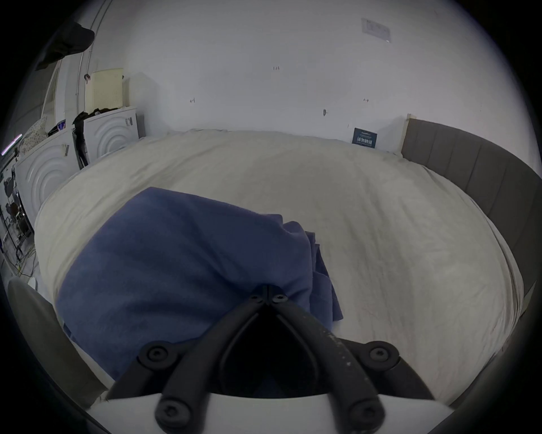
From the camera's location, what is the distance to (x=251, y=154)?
40.4 centimetres

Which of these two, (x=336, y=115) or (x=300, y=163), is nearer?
(x=300, y=163)

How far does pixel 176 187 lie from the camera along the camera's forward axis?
0.25m

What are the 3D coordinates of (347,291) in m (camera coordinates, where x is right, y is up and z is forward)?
(0.068, -0.066, 0.125)

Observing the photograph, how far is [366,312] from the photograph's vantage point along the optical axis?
106mm

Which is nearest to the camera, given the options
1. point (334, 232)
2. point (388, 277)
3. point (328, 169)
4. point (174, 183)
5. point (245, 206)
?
point (388, 277)

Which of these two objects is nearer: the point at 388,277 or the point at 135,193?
the point at 388,277

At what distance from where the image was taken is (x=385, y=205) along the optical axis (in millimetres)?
243

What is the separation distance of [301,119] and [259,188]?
926 mm

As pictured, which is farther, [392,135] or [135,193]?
[392,135]

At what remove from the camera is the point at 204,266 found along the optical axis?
0.10m

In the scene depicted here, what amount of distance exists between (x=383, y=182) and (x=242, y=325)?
0.41 m

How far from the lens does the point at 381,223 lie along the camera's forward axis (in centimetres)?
20.4

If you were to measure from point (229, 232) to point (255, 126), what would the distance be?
1.11 meters

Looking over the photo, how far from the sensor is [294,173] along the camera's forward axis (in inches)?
12.47

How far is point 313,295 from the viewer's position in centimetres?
11.0

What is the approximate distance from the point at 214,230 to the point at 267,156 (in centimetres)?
34.7

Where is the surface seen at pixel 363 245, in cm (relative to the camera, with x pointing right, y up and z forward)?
(11.0, -3.3, 17.0)

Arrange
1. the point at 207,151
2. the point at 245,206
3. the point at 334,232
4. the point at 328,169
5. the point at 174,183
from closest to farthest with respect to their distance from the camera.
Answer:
the point at 334,232, the point at 245,206, the point at 174,183, the point at 328,169, the point at 207,151

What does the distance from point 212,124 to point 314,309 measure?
129.7cm

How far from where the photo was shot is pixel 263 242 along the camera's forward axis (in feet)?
0.34

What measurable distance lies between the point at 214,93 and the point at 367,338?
4.492ft

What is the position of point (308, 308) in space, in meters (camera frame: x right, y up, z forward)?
(0.027, -0.066, 0.102)
